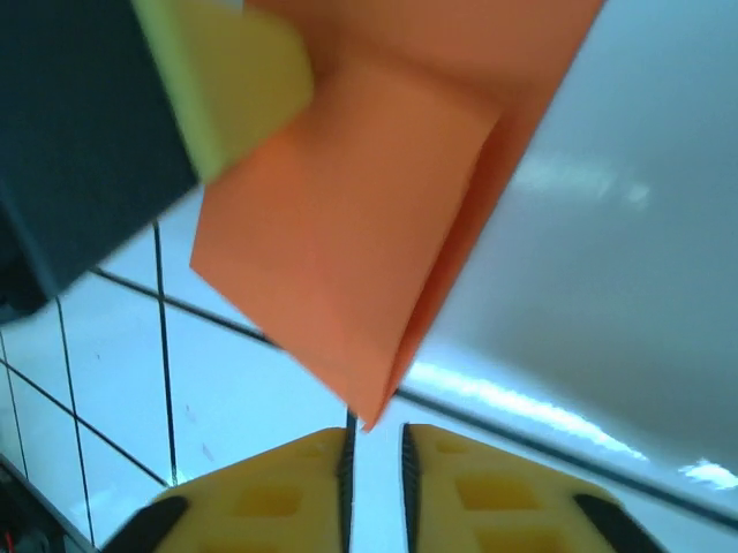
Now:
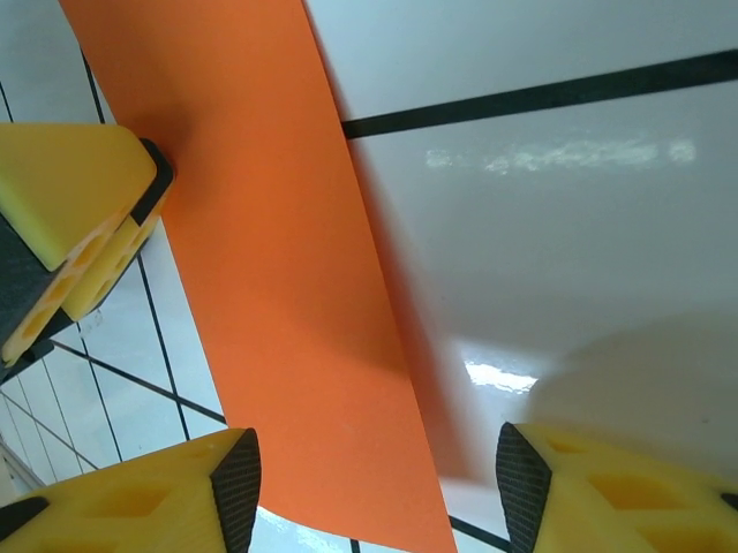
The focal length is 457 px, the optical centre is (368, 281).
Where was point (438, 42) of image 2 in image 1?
out of view
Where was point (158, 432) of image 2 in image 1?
[127, 337]
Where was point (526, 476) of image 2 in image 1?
on the gripper
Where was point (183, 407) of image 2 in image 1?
[168, 307]
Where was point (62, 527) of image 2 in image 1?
on the gripper
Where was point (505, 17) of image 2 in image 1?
out of view
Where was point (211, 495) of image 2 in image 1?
on the gripper
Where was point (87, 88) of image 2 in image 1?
out of view
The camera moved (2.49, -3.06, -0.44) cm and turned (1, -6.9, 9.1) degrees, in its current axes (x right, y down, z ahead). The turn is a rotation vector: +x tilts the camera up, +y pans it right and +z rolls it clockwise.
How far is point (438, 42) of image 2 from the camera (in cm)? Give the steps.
In image 1: out of view, so can't triangulate
Depth ≈ 8.4 cm
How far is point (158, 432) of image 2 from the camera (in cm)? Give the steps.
In image 1: (127, 337)
Lens distortion: small
Without the rotation = (127, 337) rotated by (-1, 6.9, -9.1) degrees = (204, 373)
Shift in y = 373 - 432 = -59 px
Pixels from centre = 373 - 281 = 92 px
Depth = (focal length × move down - pixels from centre × move ahead) / shift = (457 × (-3.06) - 92 × (-0.44)) / (-59) = (-1398.42 - (-40.48)) / (-59) = -1357.94 / (-59) = 23.0 cm
